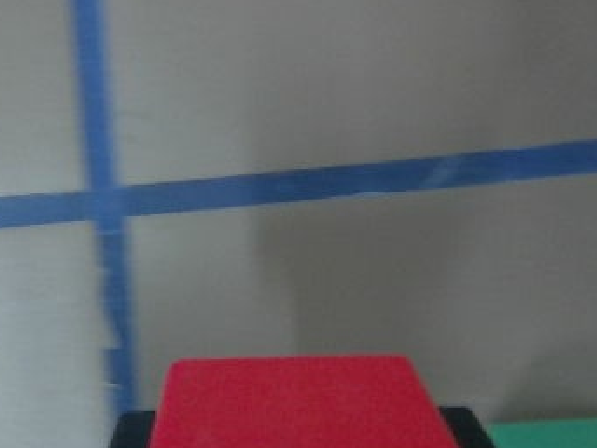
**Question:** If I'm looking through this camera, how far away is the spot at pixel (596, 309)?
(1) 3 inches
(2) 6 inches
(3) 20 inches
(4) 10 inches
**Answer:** (4) 10 inches

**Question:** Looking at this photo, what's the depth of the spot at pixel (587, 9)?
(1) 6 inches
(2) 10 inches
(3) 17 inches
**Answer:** (2) 10 inches

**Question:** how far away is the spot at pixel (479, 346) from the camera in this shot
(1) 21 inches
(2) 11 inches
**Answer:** (2) 11 inches

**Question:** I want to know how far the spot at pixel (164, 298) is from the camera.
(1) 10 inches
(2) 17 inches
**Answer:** (1) 10 inches

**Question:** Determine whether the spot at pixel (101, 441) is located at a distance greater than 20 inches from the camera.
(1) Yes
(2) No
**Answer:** (2) No

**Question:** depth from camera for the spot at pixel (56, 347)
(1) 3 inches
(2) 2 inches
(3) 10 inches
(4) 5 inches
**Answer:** (3) 10 inches

